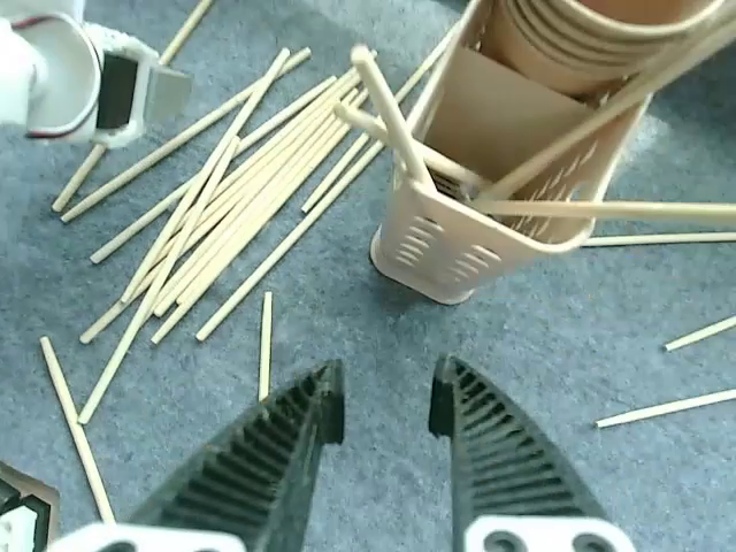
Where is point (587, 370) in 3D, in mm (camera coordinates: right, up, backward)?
(131, -59, -331)

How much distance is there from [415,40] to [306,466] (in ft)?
1.091

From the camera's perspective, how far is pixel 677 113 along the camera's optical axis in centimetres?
36.7

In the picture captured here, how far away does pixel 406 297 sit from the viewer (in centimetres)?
33.0

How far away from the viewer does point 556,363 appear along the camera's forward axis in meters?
0.330

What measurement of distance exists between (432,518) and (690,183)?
0.921 feet

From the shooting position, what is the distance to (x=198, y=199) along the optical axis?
1.081 feet

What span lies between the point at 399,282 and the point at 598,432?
6.13 inches

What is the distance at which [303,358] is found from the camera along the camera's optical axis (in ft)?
1.044

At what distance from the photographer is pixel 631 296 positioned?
341 millimetres

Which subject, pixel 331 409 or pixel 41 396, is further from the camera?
pixel 41 396

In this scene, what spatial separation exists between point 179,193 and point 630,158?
0.989 ft

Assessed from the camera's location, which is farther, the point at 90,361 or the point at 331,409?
the point at 90,361

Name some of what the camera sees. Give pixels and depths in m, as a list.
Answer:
- basket (431, 246): 0.236 m

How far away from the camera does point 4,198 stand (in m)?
0.321

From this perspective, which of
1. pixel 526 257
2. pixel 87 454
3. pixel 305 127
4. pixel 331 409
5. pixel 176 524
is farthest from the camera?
pixel 305 127

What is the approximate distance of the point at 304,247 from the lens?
0.330 meters

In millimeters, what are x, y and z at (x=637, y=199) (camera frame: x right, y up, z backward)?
(174, 53, -353)
